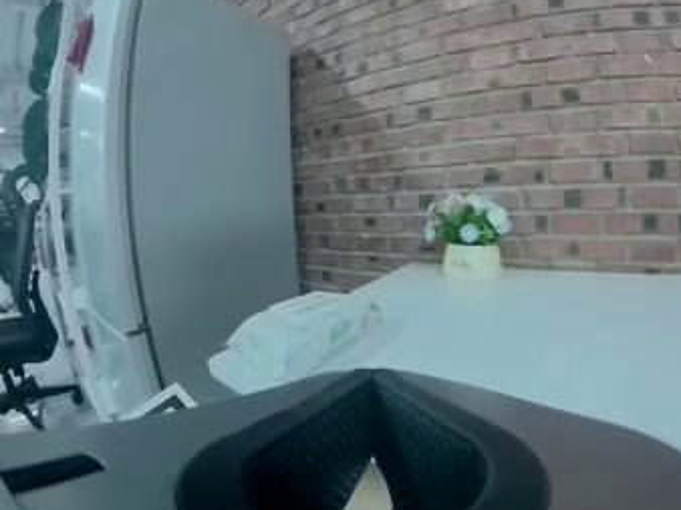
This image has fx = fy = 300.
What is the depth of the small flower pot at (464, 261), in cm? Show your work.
Actual span ≈ 11.6 cm
Opposite edges: (444, 262), (500, 262)
Apparent span = 500 − 444 = 56 px
Distance from the camera = focal length × actual span / apparent span = 300 × 11.6 / 56 = 62.1 cm
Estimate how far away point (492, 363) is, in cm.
30.9
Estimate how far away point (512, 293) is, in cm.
52.5
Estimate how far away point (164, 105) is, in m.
0.541
